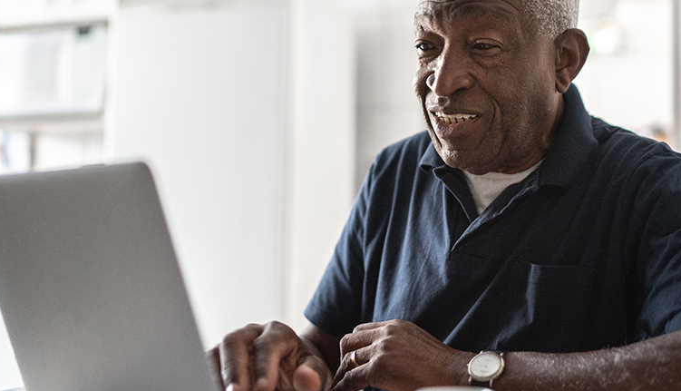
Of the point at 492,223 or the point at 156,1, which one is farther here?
the point at 156,1

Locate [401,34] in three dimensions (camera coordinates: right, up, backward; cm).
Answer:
(24, 65, -317)

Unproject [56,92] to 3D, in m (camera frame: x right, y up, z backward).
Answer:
(-1.12, 0.41, -3.26)

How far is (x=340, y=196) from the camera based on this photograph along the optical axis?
3045mm

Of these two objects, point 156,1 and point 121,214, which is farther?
point 156,1

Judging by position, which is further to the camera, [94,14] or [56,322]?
[94,14]

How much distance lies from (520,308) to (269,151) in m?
1.75

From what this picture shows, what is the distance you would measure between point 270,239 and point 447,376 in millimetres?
1894

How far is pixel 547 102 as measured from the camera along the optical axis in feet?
3.96

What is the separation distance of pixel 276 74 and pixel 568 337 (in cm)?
187

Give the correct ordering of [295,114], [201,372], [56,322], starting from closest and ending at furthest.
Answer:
[201,372] < [56,322] < [295,114]

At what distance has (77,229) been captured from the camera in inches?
26.6

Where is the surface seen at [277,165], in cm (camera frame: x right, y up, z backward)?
(-21, 10, -273)

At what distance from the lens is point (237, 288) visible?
279 centimetres

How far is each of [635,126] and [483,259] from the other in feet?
14.9

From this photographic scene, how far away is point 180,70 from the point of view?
9.46 feet

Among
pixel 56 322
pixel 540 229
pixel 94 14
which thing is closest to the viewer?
pixel 56 322

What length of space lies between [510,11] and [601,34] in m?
4.59

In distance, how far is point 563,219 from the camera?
3.63ft

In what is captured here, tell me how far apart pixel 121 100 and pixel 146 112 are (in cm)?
11

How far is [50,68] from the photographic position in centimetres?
327

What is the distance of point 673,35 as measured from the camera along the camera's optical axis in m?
2.66

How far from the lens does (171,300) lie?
0.60 m
